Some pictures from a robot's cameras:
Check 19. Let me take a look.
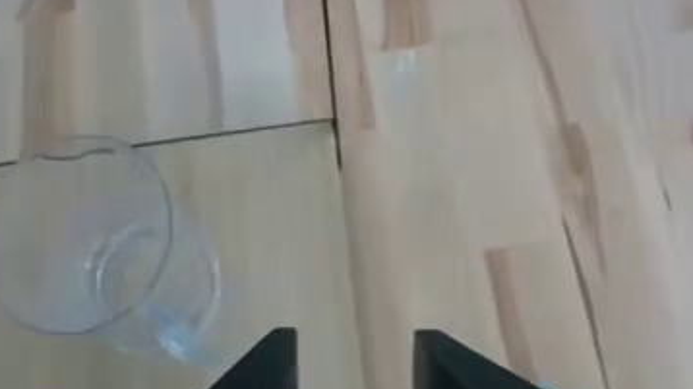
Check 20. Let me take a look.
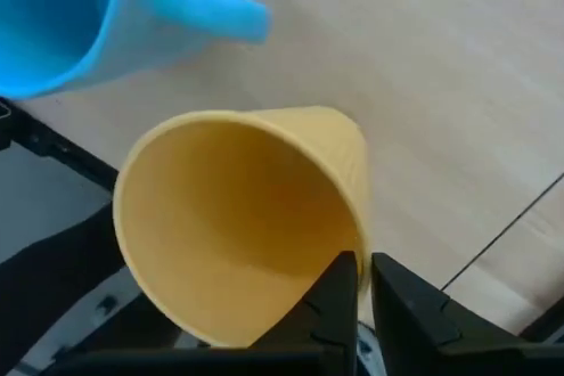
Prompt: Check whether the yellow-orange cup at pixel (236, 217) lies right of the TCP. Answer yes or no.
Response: No.

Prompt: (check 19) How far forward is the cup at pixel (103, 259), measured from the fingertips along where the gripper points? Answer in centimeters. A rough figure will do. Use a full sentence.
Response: Ignoring sideways offset, the cup at pixel (103, 259) is ahead of the fingertips along the gripper's pointing direction by 19cm.

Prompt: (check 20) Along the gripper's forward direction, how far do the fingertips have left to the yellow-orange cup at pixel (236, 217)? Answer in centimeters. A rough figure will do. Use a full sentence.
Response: The fingertips would come level with the yellow-orange cup at pixel (236, 217) after a forward move of 6cm.

